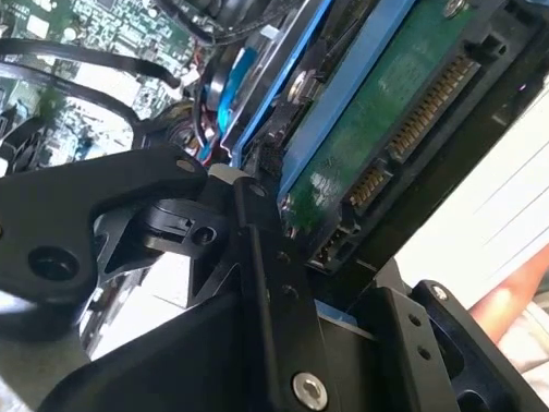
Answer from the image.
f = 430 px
I'd like to know which is nearer the camera: the surface at x=430, y=113 or the surface at x=508, y=220. -> the surface at x=430, y=113
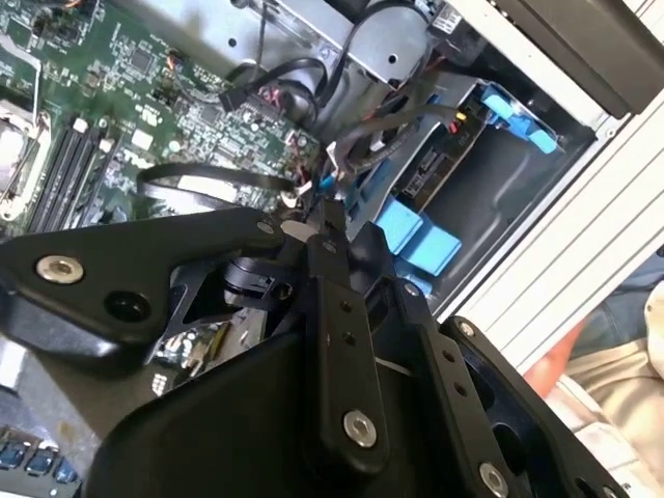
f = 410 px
I'd like to know which is nearer the camera: the surface at x=137, y=337 or the surface at x=452, y=130. -> the surface at x=137, y=337
